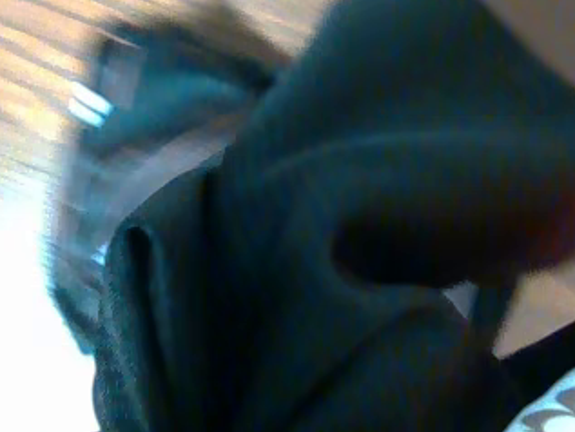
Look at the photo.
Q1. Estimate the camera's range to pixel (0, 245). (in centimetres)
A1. 29.3cm.

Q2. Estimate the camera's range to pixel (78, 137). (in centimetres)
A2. 28.2cm.

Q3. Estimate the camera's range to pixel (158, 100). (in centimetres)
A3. 27.3cm.

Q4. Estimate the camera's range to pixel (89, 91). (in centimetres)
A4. 28.0cm.

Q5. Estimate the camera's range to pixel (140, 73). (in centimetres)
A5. 27.4cm.

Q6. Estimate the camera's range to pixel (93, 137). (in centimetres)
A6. 28.0cm.

